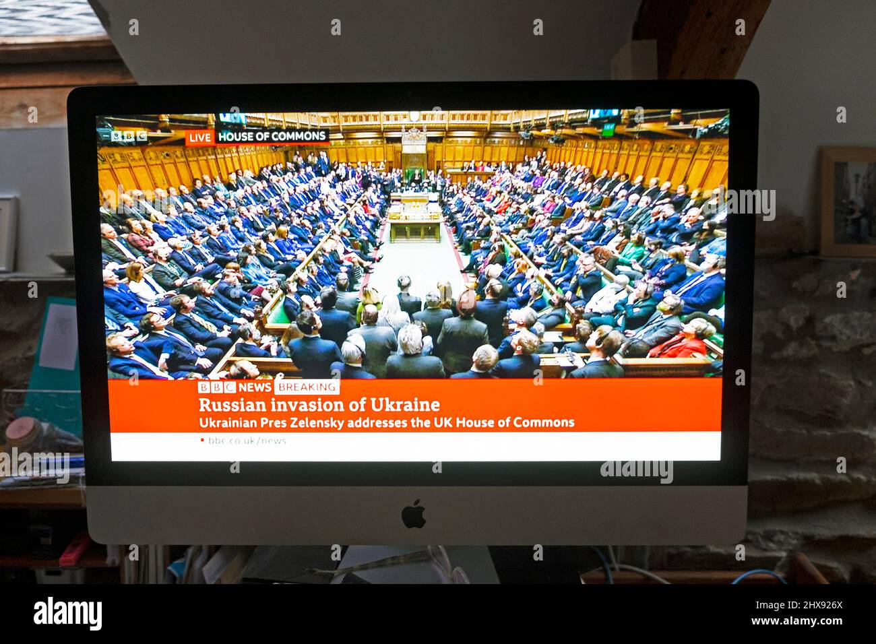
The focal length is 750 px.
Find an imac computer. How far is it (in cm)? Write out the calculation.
Location: (415, 312)
Endpoints: (79, 312), (746, 312)
Size in the image = 746 - 79 = 667 px
True size ≈ 63.5 cm
Distance = focal length * true size / size in the image = 750 * 63.5 / 667 = 71.4 cm
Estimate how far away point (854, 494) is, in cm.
104.9
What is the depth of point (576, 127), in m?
0.70
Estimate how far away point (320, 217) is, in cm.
73.5
